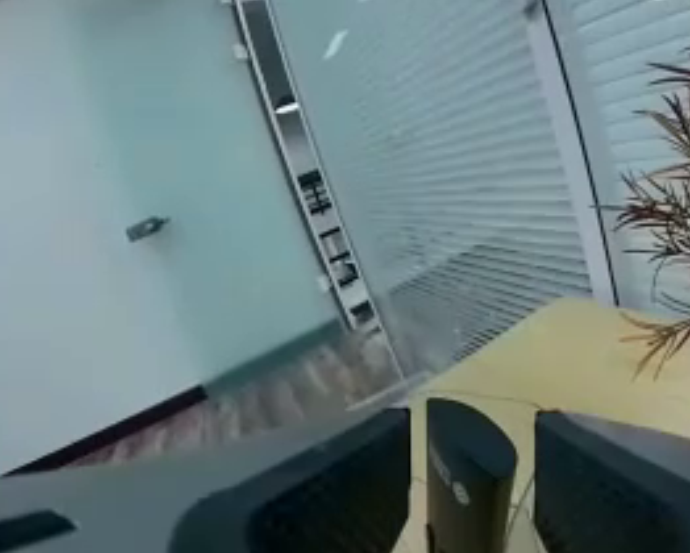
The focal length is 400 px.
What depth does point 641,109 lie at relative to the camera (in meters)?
0.281

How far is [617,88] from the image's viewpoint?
295mm

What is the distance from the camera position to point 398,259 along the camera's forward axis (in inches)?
42.32

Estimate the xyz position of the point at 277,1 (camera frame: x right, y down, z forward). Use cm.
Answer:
(-26.7, -86.8, 114.4)

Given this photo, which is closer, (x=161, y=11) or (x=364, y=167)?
(x=364, y=167)

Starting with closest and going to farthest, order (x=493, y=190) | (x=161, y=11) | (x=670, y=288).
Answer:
1. (x=670, y=288)
2. (x=493, y=190)
3. (x=161, y=11)

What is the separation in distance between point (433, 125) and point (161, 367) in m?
2.233

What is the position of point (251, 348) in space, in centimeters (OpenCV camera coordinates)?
(-55.6, 42.7, 245.0)

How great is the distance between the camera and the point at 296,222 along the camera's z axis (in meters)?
2.381

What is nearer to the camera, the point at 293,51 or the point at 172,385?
the point at 293,51

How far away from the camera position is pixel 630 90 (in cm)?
28.3

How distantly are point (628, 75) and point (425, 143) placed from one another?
1.410 ft

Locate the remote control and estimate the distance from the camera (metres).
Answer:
[464, 520], 0.121 metres

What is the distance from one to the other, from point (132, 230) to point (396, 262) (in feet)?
5.374

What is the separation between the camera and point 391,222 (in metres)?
1.006

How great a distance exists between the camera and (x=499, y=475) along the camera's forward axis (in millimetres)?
108

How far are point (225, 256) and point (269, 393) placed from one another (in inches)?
31.18

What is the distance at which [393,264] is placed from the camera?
1.129m
